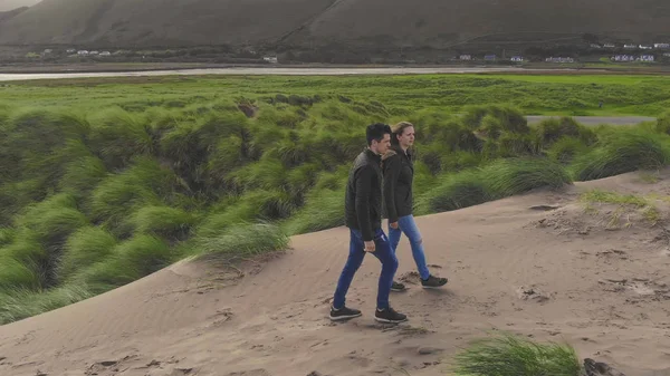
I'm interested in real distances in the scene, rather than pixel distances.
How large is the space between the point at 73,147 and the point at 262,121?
4.80 metres

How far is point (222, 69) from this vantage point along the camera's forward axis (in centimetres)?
6131

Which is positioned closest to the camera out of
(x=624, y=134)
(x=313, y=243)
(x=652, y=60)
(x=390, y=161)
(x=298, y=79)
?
(x=390, y=161)

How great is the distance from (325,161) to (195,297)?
24.3 feet

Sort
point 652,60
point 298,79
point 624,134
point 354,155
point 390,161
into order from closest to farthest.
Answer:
point 390,161, point 624,134, point 354,155, point 298,79, point 652,60

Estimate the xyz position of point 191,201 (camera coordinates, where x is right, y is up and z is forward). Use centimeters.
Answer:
(-311, -29, 1259)

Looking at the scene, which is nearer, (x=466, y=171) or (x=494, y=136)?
(x=466, y=171)

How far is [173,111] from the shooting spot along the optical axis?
1580 cm

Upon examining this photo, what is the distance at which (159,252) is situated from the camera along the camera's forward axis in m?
8.83

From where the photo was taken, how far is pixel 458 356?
4410 millimetres

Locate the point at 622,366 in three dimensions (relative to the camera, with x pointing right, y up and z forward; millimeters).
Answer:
(2027, -1260, 4098)

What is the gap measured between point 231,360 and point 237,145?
948cm

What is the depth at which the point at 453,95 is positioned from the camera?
33.5 m

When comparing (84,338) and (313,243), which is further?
(313,243)

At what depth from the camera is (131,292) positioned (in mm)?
7148

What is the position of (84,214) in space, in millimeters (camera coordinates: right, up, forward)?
(-4863, -520, 11273)

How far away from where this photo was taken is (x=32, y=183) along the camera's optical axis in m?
12.7

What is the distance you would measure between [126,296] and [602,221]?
6167mm

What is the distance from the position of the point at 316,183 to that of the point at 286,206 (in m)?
1.20

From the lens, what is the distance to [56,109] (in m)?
14.6

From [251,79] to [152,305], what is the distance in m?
37.8

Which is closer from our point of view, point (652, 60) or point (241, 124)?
point (241, 124)

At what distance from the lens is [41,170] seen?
1307 cm
